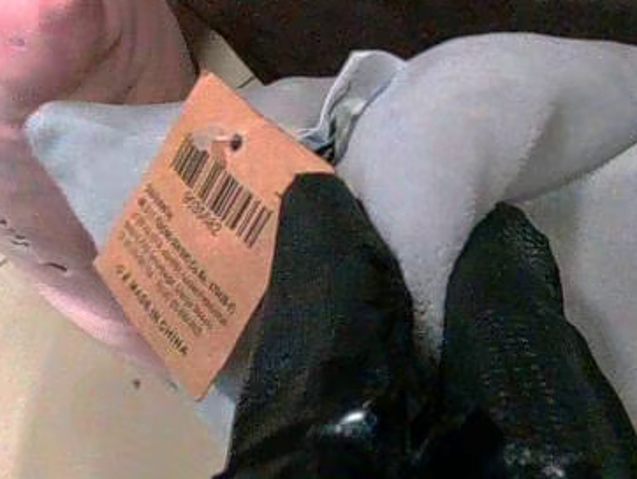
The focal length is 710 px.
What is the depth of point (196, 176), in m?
0.120
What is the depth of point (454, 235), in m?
0.077
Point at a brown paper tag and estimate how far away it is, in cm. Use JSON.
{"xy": [199, 226], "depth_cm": 11.7}
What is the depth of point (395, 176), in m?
0.086
